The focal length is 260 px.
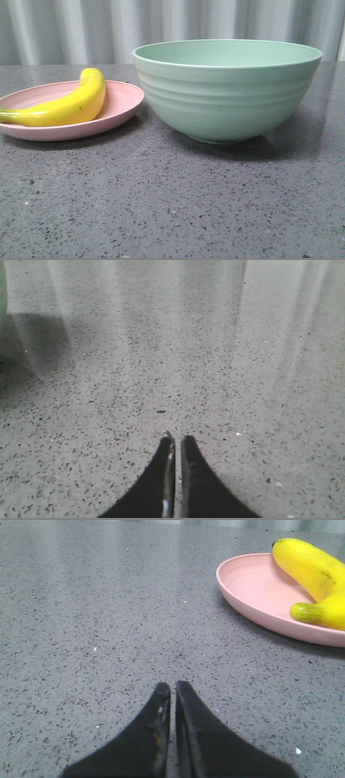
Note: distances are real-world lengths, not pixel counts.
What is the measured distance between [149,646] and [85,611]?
84 millimetres

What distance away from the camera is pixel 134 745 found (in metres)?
0.07

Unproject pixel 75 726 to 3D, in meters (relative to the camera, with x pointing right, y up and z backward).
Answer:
(-0.056, -0.050, -0.154)

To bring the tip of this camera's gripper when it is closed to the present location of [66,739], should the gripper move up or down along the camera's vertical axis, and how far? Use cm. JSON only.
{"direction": "down", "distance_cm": 2.2}

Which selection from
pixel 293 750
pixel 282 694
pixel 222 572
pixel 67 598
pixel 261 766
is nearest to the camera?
pixel 261 766

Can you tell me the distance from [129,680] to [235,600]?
12.5 centimetres

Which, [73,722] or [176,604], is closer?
[73,722]

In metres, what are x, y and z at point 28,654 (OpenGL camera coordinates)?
(-0.109, -0.012, -0.203)

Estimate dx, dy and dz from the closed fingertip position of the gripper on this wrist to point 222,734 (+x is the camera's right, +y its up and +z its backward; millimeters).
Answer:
(14, 7, 45)

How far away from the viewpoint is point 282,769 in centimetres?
5.2

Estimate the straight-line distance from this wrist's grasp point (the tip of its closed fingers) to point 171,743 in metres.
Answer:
0.04

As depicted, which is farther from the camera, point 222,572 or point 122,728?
point 222,572

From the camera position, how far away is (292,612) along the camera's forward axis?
0.701 feet

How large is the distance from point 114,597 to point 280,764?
0.26 metres

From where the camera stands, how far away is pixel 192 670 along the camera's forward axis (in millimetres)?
200

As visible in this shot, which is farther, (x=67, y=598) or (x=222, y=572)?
(x=222, y=572)

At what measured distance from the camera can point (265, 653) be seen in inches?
8.86

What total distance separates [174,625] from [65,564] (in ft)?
0.68

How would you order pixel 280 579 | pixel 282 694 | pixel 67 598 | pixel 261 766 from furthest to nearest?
pixel 280 579, pixel 67 598, pixel 282 694, pixel 261 766

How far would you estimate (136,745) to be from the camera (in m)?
0.07

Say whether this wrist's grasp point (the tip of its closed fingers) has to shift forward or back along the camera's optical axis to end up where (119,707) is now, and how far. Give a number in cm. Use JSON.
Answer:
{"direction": "forward", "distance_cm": 5.1}

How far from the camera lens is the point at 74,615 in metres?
0.26

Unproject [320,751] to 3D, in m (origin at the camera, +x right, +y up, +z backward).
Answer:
(0.083, -0.064, -0.152)

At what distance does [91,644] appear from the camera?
0.22m

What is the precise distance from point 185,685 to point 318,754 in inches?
3.87

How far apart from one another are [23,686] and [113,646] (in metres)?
0.07

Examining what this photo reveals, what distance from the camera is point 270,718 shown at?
0.553 feet
